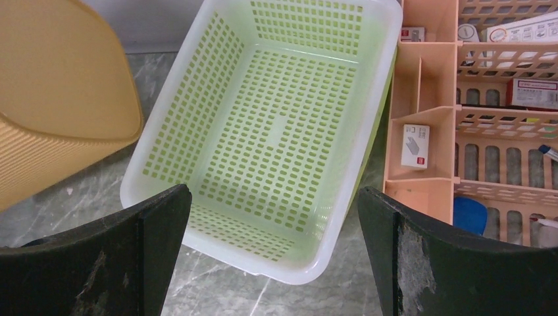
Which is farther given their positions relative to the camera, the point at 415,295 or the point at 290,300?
the point at 290,300

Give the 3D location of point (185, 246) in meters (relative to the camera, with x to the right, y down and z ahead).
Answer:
(-0.147, 0.134, 0.425)

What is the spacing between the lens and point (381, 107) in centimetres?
32.0

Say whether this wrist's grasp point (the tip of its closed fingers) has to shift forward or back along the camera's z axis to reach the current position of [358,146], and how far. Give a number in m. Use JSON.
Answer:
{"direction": "forward", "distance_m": 0.151}

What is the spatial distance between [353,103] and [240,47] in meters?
0.203

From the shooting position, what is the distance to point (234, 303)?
1.280ft

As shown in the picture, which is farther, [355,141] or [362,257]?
[362,257]

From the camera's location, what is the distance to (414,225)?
87 millimetres

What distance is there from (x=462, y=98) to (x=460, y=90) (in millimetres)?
12

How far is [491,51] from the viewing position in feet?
1.082

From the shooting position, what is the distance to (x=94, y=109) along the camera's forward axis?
0.324 metres

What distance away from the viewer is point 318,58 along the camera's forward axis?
1.470 feet

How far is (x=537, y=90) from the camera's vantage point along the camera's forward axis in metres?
0.357

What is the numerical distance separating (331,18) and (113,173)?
1.411ft

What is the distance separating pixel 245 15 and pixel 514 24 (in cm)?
35.7

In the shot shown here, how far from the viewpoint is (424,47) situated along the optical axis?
338mm

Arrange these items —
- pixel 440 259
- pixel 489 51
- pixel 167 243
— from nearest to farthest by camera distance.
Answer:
pixel 440 259
pixel 167 243
pixel 489 51

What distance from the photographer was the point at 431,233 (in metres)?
0.080

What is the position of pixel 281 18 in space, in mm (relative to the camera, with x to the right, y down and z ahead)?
(-3, -202, 416)

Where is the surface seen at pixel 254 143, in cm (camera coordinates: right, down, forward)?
(-4.4, -1.9, 43.2)

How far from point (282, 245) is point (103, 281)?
28.6 centimetres

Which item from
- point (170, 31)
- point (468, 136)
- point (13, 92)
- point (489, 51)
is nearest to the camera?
point (13, 92)

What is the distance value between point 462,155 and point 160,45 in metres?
0.541

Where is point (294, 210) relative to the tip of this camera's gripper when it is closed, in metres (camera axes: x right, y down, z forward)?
(0.020, 0.057, 0.247)

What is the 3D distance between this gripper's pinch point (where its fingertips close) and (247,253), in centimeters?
17.5

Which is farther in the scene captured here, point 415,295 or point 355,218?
point 355,218

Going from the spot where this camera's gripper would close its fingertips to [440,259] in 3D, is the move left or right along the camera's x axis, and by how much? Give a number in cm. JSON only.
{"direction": "right", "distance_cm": 4.5}
